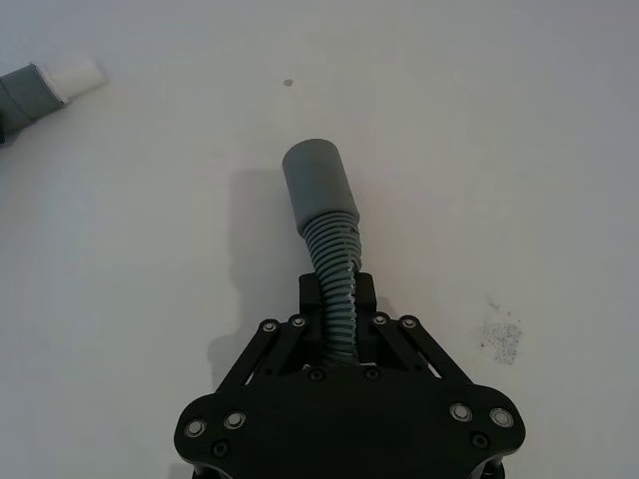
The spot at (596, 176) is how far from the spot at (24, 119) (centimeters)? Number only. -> 28.2
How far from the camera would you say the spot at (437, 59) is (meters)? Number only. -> 0.210
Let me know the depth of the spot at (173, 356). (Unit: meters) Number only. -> 0.156
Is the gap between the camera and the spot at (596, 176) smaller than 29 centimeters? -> yes
